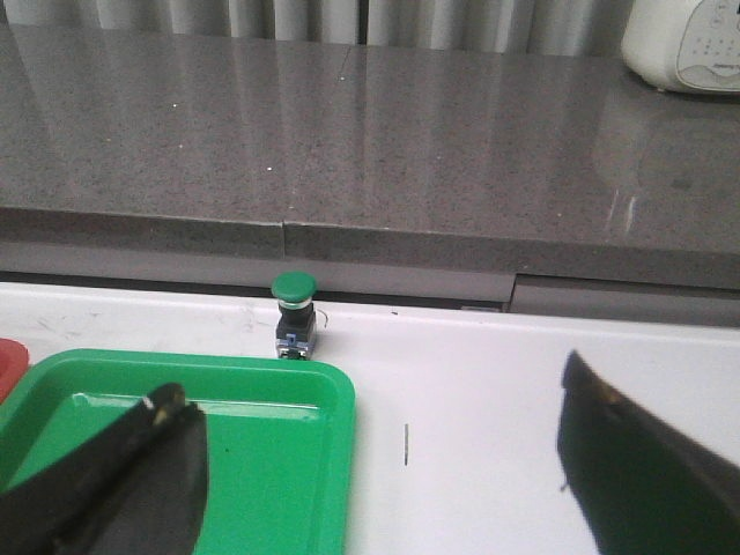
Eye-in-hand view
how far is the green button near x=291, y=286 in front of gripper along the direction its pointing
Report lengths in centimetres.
34.7 centimetres
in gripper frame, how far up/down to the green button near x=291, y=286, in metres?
0.116 metres down
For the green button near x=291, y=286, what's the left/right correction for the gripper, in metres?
0.069 metres to the left
